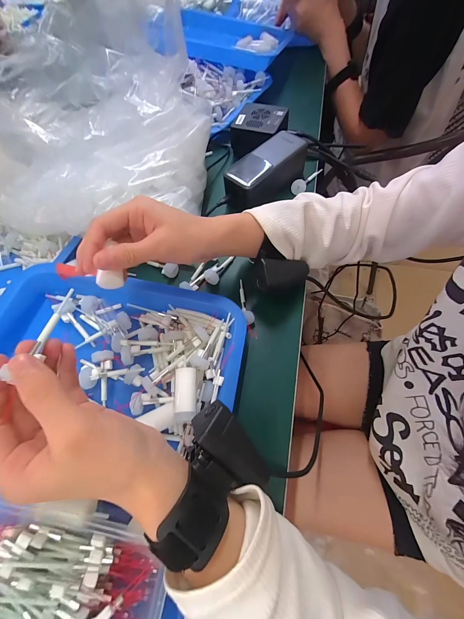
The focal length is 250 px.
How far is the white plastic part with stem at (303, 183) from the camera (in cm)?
38.2
